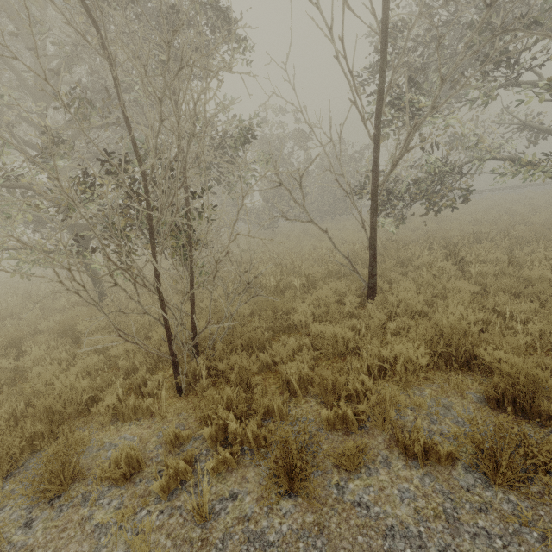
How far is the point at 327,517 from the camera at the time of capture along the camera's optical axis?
7.97 ft

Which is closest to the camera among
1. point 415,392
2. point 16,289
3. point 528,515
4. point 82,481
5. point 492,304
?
point 528,515

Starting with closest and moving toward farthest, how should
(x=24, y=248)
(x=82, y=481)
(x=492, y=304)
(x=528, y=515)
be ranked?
(x=528, y=515)
(x=82, y=481)
(x=492, y=304)
(x=24, y=248)

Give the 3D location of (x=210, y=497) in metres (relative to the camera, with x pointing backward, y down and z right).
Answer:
(-2.71, 2.17, -0.64)

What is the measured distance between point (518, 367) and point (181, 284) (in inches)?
299

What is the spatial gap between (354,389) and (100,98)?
10491 mm

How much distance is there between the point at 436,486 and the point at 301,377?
1.97 metres

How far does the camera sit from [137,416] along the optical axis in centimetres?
398

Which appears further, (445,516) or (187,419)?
(187,419)

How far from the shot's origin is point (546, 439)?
8.73 ft

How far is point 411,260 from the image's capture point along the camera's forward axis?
29.2 ft

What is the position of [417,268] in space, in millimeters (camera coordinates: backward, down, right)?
(-8305, -221, 4243)

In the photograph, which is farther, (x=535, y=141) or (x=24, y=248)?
(x=535, y=141)

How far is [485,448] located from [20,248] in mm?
9625

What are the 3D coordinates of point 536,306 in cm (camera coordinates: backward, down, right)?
(-521, 58, 493)

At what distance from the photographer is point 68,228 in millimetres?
7906

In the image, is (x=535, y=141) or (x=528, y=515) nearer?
(x=528, y=515)

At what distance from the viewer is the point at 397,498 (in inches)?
98.5

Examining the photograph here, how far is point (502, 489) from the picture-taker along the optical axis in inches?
97.5

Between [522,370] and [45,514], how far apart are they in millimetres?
5178

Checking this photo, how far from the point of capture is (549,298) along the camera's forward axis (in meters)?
5.27

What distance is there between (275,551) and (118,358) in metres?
4.44

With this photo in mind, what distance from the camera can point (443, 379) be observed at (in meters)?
4.04
